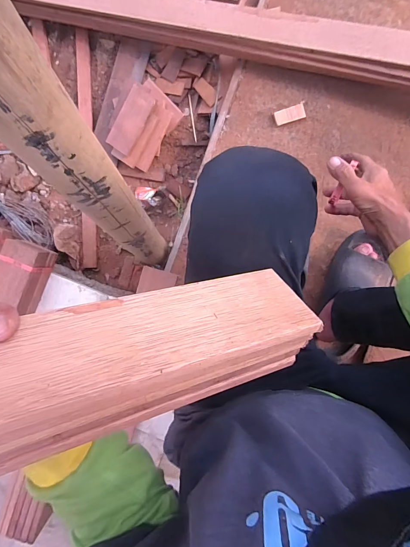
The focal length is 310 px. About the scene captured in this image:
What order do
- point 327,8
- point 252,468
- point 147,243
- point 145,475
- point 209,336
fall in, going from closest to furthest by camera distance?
point 209,336, point 252,468, point 145,475, point 147,243, point 327,8

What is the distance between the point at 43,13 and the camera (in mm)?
683

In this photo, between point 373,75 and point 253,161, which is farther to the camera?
point 373,75

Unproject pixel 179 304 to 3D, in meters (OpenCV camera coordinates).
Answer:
(-0.019, 0.021, 0.219)

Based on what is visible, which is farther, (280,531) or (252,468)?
(252,468)

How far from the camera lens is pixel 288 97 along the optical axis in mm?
658

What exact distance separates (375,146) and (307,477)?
0.66 metres

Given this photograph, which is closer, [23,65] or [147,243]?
[23,65]

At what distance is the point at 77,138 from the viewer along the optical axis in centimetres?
26.6

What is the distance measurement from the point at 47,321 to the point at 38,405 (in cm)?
5.3

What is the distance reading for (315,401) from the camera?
0.34 meters

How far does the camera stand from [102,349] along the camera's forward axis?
0.18 meters

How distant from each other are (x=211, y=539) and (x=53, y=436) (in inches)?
4.49

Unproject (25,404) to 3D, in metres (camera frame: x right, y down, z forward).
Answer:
(-0.087, 0.063, 0.151)

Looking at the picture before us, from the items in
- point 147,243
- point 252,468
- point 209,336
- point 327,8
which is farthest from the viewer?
point 327,8

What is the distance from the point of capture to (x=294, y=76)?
65.2 centimetres

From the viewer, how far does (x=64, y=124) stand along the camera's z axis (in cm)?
24.3

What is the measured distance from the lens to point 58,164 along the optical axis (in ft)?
0.91

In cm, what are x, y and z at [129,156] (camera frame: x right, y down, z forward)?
(-17.8, -27.8, 70.6)

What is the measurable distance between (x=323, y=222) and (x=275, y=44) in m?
0.37

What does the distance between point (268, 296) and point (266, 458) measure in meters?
0.13

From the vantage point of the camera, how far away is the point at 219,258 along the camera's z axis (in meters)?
0.28

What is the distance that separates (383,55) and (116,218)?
1.909 feet
